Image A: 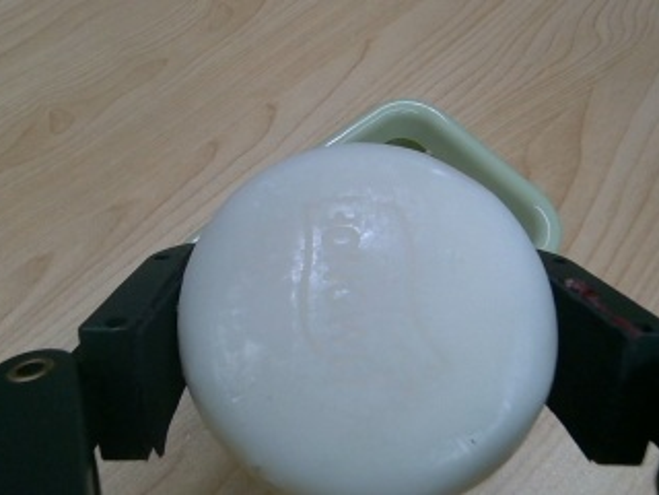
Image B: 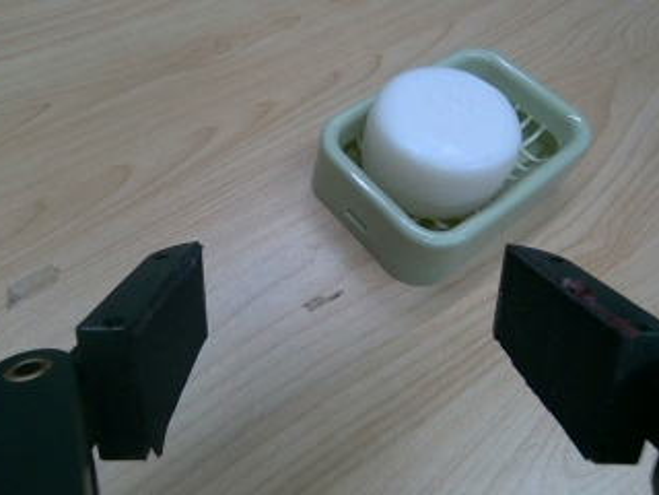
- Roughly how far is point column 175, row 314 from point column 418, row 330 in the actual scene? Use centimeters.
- They're about 13.5 centimeters apart.
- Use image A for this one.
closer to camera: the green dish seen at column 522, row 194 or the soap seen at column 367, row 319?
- That would be the soap.
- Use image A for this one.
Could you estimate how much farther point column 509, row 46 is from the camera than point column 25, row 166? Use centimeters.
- Looks like 4.8 centimeters.
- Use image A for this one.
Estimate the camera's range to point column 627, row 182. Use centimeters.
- It's about 20.4 centimeters away.
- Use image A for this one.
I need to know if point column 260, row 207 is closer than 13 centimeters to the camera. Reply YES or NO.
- YES
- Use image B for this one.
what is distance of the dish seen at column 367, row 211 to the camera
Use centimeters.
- Its depth is about 19.4 centimeters.
